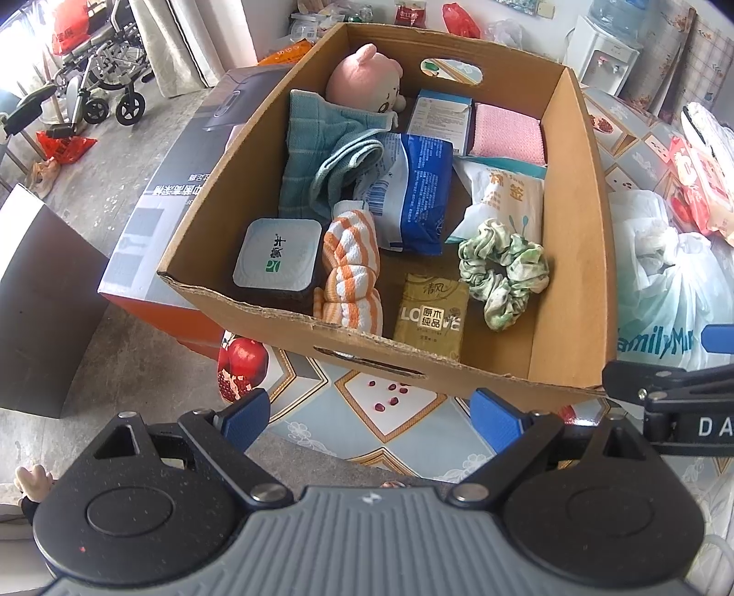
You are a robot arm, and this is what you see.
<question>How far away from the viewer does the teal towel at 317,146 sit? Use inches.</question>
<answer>about 11.6 in</answer>
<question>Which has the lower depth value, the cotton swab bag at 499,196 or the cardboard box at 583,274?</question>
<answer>the cardboard box</answer>
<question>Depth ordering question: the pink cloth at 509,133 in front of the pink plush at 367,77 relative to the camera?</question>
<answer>no</answer>
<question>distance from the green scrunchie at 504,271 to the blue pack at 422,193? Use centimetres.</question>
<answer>about 10.0 cm</answer>
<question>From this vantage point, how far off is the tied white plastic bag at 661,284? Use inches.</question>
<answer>about 7.9 in</answer>
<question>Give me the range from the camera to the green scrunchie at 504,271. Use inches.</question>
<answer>about 11.4 in</answer>
